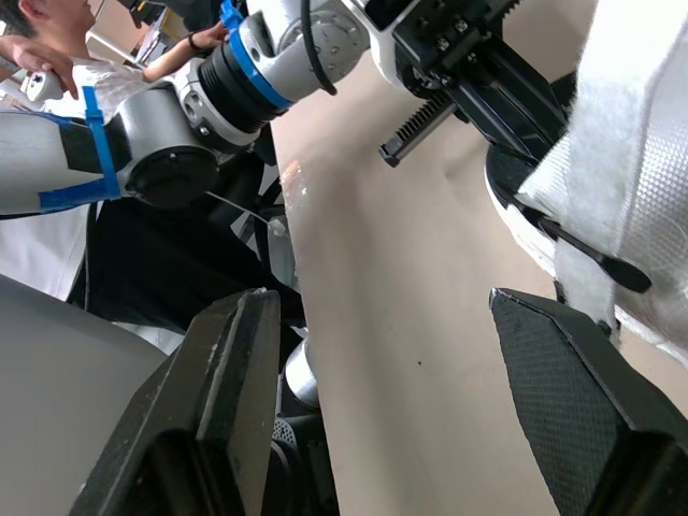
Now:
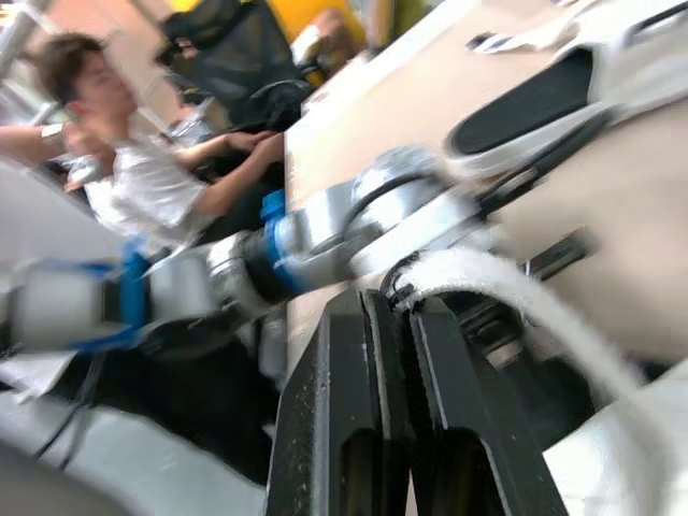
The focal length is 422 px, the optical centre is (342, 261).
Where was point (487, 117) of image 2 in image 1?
out of view
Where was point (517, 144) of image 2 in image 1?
out of view
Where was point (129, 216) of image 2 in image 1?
hidden
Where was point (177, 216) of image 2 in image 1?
hidden
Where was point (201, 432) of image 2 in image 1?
hidden
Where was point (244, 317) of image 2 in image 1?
[223, 158]
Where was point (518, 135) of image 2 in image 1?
out of view
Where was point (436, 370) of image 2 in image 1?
on the gripper
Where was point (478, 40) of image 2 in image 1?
out of view
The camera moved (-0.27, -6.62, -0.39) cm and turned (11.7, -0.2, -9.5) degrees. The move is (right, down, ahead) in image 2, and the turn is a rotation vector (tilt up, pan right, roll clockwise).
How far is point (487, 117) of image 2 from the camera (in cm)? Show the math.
Match in image 1: out of view, so can't triangulate
Depth ≈ 38.0 cm
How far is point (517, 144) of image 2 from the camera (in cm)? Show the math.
Match in image 1: out of view, so can't triangulate
Depth ≈ 33.8 cm
